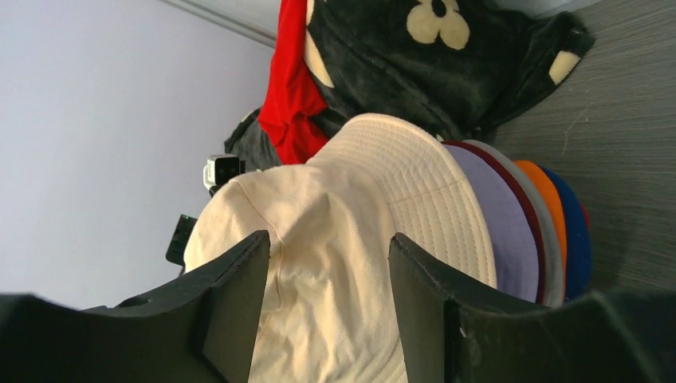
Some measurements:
* **the surface at [227, 38] observed depth (millimetres):** 832
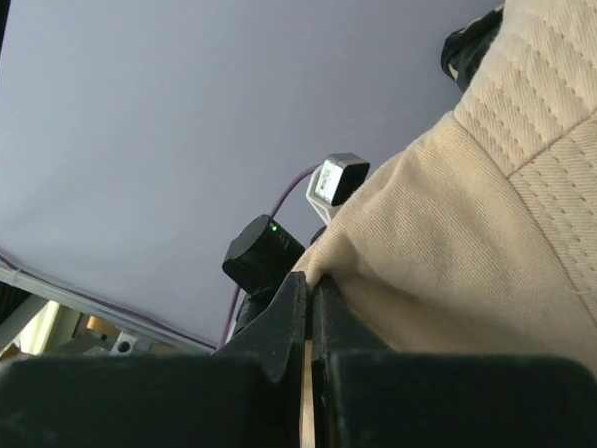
* **the surface at [229, 281] observed depth (millimetres):** 865
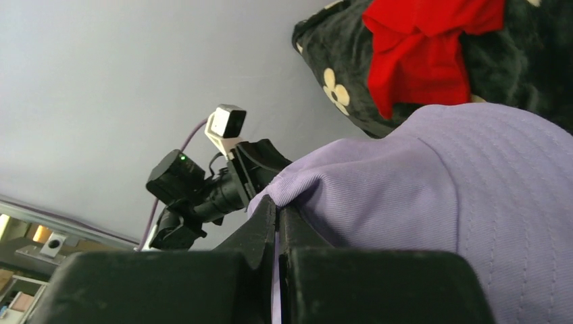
* **the surface at [526, 300] observed depth (millimetres):** 104
